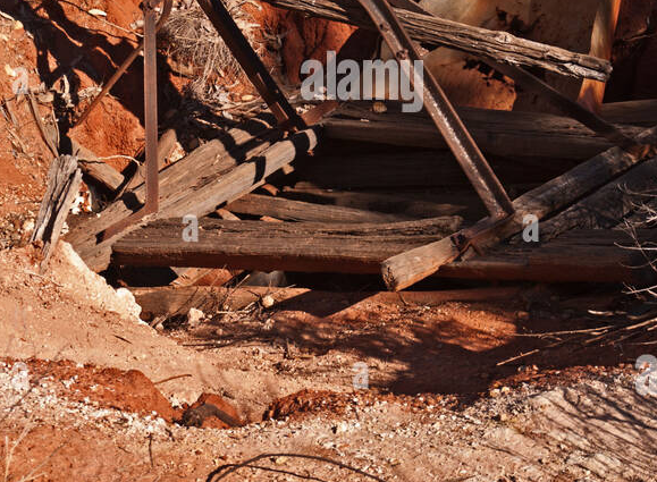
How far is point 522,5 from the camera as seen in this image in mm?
8029

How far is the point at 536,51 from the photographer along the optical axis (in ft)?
18.7

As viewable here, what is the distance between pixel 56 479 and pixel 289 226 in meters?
2.83

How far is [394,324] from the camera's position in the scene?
5899 millimetres

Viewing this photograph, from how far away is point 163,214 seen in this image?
6549mm

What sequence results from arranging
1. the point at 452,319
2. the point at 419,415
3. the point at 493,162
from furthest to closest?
the point at 493,162 → the point at 452,319 → the point at 419,415

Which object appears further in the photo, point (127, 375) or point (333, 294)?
point (333, 294)

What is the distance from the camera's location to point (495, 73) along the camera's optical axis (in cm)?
779

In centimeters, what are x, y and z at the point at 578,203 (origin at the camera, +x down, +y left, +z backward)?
(-21, -141, -617)

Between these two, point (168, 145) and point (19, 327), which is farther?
point (168, 145)

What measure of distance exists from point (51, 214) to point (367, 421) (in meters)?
2.54

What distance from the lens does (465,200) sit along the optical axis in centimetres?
687

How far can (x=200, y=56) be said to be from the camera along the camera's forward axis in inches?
314

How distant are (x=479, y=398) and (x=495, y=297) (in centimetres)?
146

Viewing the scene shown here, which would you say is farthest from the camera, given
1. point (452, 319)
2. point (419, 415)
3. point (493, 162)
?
point (493, 162)

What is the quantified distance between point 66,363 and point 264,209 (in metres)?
2.25

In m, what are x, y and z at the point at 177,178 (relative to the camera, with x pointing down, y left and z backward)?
(-0.40, 0.95, -6.91)

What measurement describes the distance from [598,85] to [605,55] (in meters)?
0.48

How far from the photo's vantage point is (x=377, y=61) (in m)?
7.57

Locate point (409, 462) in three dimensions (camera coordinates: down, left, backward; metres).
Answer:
(0.82, -0.30, -4.16)

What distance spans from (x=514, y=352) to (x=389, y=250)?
863 millimetres

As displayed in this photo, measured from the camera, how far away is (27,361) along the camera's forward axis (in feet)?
16.1

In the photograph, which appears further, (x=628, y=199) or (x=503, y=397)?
(x=628, y=199)
